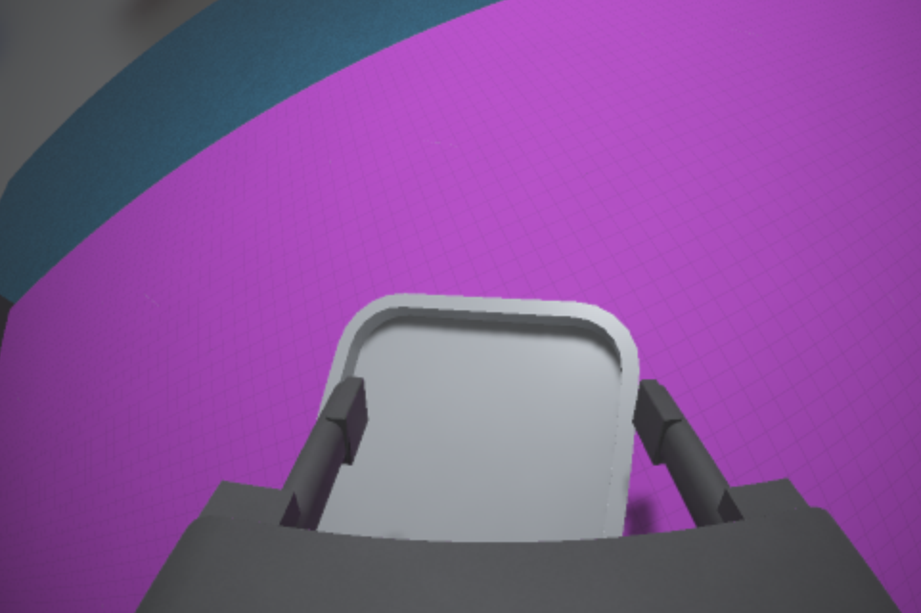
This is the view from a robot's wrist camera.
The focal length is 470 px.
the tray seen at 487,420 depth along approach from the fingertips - 0.047 m
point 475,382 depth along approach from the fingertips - 0.063 m
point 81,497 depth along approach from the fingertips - 0.053 m
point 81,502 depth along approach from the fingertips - 0.050 m
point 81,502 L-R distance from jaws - left by 0.332 m
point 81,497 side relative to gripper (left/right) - left
